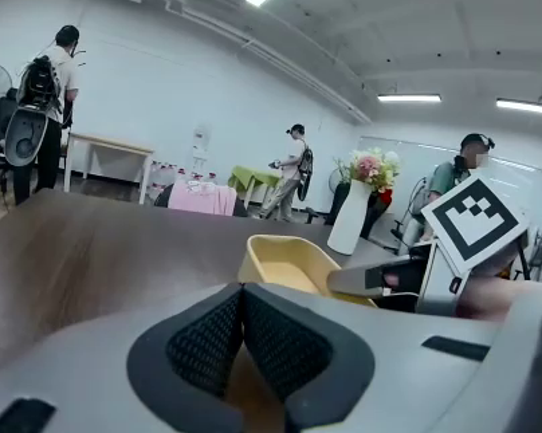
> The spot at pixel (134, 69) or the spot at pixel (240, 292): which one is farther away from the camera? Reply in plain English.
The spot at pixel (134, 69) is the more distant one.
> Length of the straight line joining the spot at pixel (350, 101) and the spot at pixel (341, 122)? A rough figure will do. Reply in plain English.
About 0.6 m.
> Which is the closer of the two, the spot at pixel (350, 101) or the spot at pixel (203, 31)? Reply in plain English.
The spot at pixel (203, 31) is in front.
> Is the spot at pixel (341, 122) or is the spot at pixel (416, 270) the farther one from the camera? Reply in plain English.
The farther one is the spot at pixel (341, 122).
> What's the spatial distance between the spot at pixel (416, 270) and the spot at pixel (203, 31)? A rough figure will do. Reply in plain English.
Looks like 3.7 m.
